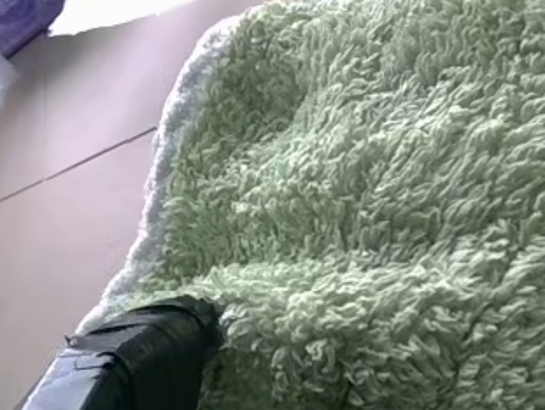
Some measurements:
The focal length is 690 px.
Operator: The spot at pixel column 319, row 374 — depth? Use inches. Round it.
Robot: 3 in.
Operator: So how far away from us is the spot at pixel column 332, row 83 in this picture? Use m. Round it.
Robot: 0.12 m.
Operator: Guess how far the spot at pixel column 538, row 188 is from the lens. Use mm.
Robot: 81 mm.
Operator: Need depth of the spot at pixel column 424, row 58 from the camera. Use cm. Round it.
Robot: 11 cm.
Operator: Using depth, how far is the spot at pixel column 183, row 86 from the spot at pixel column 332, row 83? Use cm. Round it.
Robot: 3 cm.
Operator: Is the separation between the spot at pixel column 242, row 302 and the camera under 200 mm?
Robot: Yes.
